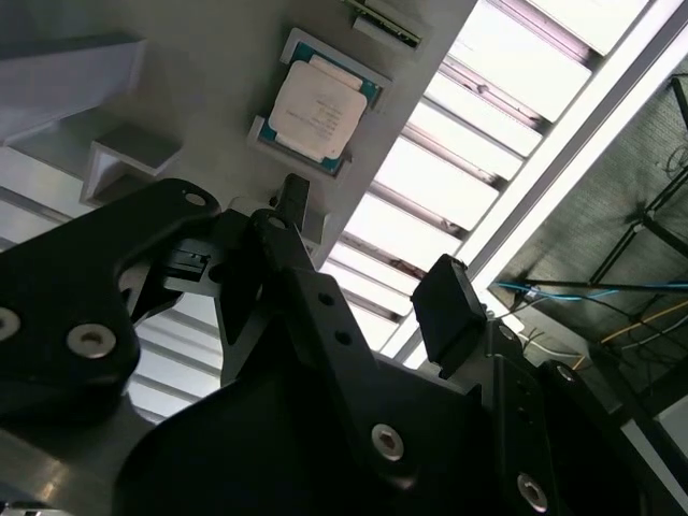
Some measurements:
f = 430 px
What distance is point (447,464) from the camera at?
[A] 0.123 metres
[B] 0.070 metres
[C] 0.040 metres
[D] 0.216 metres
[B]
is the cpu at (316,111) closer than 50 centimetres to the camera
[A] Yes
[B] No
[A]
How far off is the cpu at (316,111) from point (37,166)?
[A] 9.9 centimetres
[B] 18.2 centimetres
[B]
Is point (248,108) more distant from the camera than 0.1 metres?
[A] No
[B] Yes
[B]
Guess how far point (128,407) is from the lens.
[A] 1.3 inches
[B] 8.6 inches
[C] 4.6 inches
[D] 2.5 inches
[D]
